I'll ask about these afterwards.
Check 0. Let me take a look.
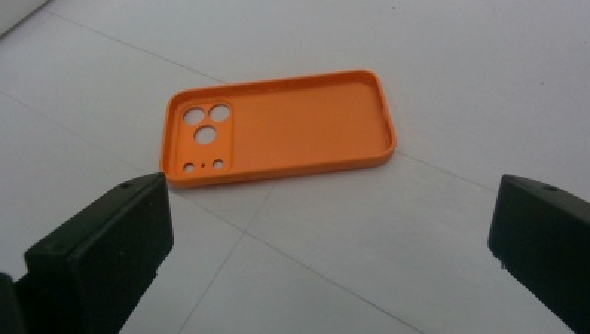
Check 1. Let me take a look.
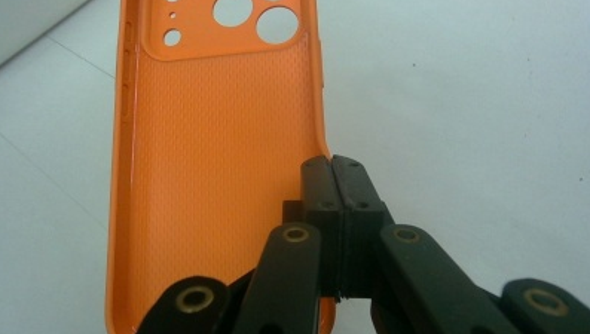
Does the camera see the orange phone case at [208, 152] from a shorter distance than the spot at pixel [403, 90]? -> Yep
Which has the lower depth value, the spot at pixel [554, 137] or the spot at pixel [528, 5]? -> The spot at pixel [554, 137]
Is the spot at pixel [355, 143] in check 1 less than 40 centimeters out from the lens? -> Yep
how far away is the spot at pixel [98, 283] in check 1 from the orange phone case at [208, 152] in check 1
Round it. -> 16 centimeters
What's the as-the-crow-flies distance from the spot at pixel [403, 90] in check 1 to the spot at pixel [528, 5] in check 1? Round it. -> 14 centimeters
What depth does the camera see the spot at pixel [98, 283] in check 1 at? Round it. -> 20 centimeters
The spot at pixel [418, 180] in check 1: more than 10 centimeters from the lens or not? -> Yep
